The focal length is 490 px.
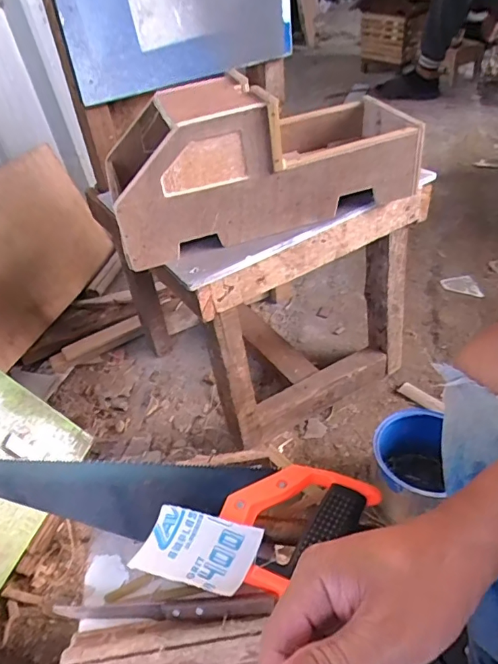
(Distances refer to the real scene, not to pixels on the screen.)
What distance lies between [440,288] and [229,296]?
67.6 cm

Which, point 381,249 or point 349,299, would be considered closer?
point 381,249

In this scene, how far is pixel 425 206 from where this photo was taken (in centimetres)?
73.9

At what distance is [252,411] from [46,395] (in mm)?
493

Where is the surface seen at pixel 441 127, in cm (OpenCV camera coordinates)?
(65.4, -69.6, 165.5)

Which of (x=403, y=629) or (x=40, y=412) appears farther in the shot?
(x=40, y=412)

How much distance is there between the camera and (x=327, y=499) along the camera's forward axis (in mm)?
440

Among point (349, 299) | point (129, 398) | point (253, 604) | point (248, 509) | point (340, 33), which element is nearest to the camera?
point (253, 604)

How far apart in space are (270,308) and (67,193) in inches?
23.41

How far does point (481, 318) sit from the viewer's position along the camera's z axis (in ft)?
3.45

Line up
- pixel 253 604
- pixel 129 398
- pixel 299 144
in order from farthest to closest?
pixel 129 398 > pixel 299 144 > pixel 253 604

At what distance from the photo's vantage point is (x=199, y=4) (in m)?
0.71

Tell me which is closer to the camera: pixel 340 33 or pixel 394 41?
pixel 394 41

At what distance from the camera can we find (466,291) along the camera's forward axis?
43.45 inches

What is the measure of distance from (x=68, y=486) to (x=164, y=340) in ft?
1.87

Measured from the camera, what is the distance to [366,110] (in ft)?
2.26

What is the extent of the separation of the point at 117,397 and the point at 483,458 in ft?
2.45

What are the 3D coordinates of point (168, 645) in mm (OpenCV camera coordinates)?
(-62, 241, 375)

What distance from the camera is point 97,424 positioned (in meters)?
0.93

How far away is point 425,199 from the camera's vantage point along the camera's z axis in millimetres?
729

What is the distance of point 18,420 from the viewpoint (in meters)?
0.75

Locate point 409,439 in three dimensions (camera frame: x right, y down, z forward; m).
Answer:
(0.264, 0.176, 0.802)

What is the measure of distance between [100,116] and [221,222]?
307 millimetres
